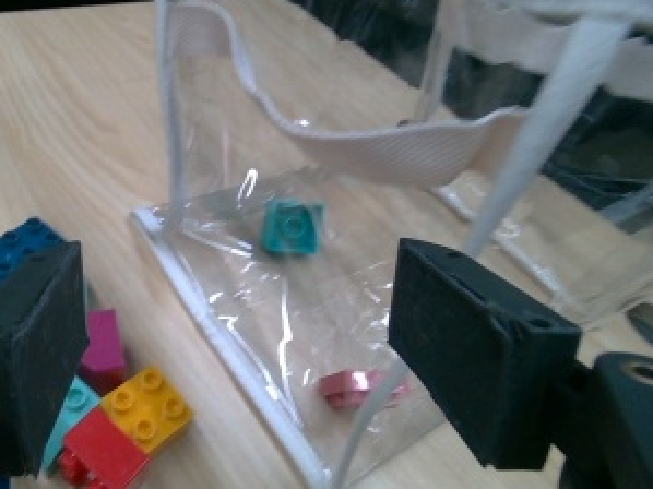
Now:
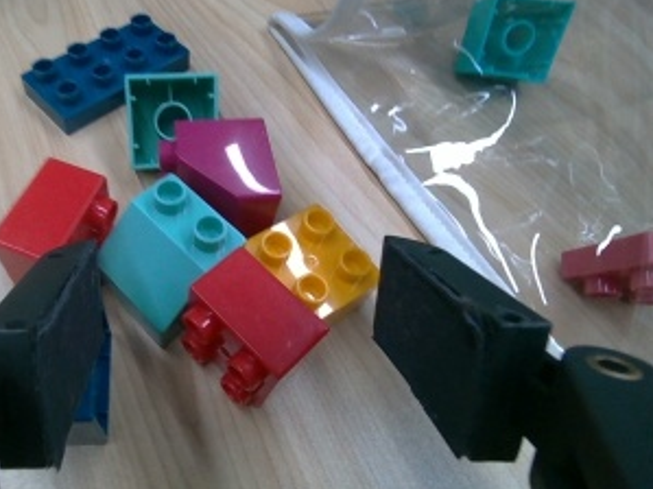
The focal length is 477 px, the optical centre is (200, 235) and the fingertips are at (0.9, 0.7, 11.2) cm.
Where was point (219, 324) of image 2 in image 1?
[80, 462]
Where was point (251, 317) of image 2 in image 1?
[101, 455]
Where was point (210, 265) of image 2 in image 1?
[75, 421]
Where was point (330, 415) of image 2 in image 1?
out of view
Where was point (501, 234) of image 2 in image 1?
[286, 367]
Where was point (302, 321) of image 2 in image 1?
[134, 454]
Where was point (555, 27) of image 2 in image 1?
[315, 219]
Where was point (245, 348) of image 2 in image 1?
[97, 478]
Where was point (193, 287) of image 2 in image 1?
[64, 438]
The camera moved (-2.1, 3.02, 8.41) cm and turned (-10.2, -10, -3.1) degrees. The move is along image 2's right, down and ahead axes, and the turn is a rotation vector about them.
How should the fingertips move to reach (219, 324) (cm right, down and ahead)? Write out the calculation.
Match in image 1: (80, 462)
Lens distortion: small
Corrected for the turn = (80, 462) rotated by (10.2, 10, 3.1) degrees = (162, 356)
Shift in x = 162 - 219 = -57 px
Pixels from centre = 162 - 200 = -38 px
Depth = (focal length * move right - pixels from centre * move ahead) / shift = (477 * (-2.1) - (-38) * 8.41) / (-57) = (-1001.7 - (-319.58)) / (-57) = -682.12 / (-57) = 12.0 cm
Right of the camera = (x - centre x) * depth / focal length = (219 - 200) * 12.0 / 477 = 0.5 cm
Down from the camera = (y - centre y) * depth / focal length = (324 - 235) * 12.0 / 477 = 2.2 cm
Offset = (right, down, depth) - fingertips = (0.5, 2.2, 12.0) - (0.9, 0.7, 11.2) = (-0.4, 1.5, 0.8) cm
Between the fingers? maybe
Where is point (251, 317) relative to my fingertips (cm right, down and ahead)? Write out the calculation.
Match in image 1: (101, 455)
Lens distortion: small
Corrected for the turn = (101, 455) rotated by (10.2, 10, 3.1) degrees = (181, 352)
Shift in x = 181 - 251 = -70 px
Pixels from centre = 181 - 200 = -19 px
Depth = (focal length * move right - pixels from centre * move ahead) / shift = (477 * (-2.1) - (-19) * 8.41) / (-70) = (-1001.7 - (-159.79)) / (-70) = -841.91 / (-70) = 12.0 cm
Right of the camera = (x - centre x) * depth / focal length = (251 - 200) * 12.0 / 477 = 1.3 cm
Down from the camera = (y - centre y) * depth / focal length = (317 - 235) * 12.0 / 477 = 2.1 cm
Offset = (right, down, depth) - fingertips = (1.3, 2.1, 12.0) - (0.9, 0.7, 11.2) = (0.4, 1.4, 0.8) cm
Between the fingers? maybe
